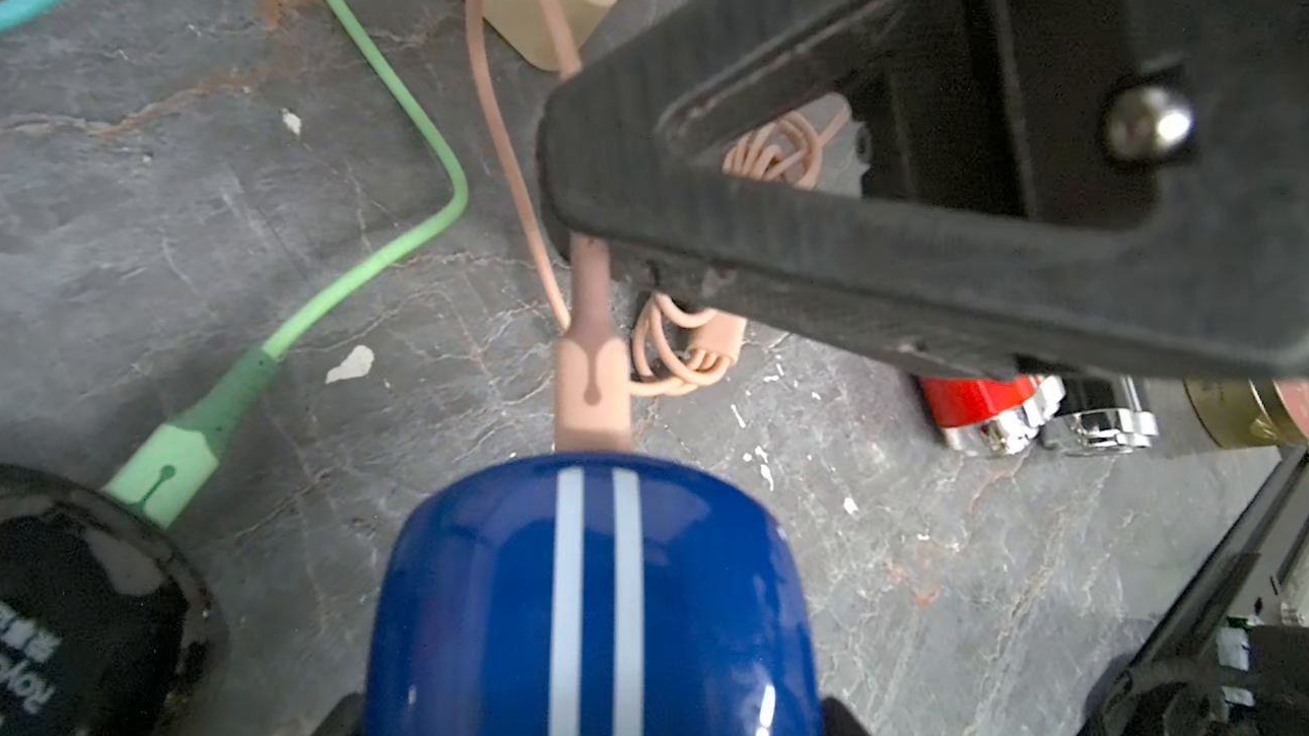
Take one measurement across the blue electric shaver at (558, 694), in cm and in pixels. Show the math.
Physical span ≈ 5.1 cm
Opposite edges: (366, 694), (819, 694)
Span in pixels = 819 − 366 = 453 px
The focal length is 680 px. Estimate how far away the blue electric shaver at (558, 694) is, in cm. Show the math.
Distance from the camera = focal length × physical span ÷ span in pixels = 680 × 5.1 ÷ 453 = 7.7 cm
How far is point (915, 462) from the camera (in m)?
0.254
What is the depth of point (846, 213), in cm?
7.4
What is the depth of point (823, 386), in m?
0.236
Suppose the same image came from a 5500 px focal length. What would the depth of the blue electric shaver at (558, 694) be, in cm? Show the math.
Distance from the camera = focal length × physical span ÷ span in pixels = 5500 × 5.1 ÷ 453 = 61.9 cm
